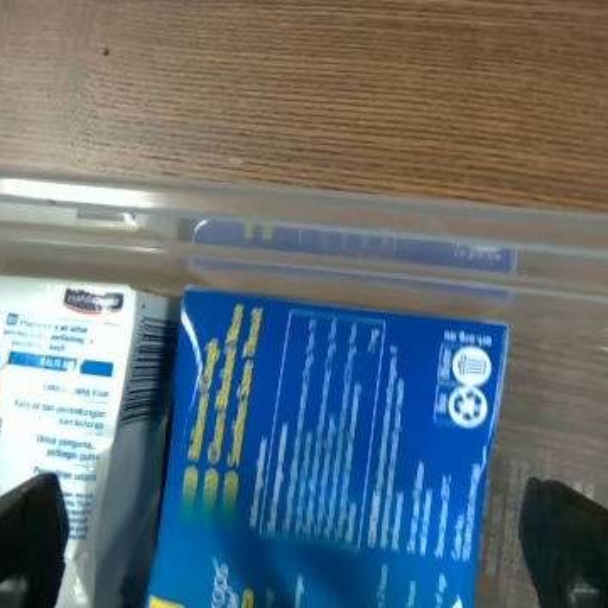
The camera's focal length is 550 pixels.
The gripper's remaining advance to be level with the blue box at (336, 399) is 0.036 metres.
The arm's lateral step to align the jaws with the blue box at (336, 399) is 0.007 metres to the right.
